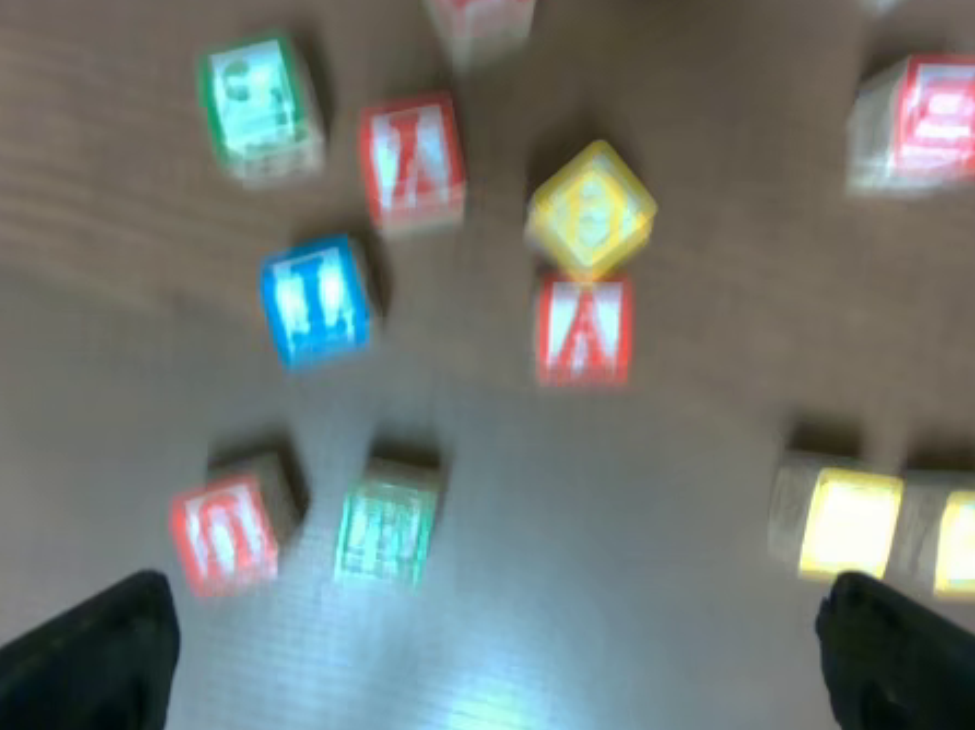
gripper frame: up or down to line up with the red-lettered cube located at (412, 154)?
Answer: up
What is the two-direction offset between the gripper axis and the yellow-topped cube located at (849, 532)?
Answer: 4.7 in to the right, then 3.3 in down
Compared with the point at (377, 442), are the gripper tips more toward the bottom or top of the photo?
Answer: bottom
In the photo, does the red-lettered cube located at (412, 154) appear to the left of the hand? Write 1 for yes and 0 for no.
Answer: 1
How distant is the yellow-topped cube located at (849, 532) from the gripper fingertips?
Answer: 7.4 in
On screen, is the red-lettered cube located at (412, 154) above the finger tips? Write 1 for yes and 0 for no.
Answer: 1
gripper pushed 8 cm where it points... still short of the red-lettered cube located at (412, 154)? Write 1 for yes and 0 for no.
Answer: 1
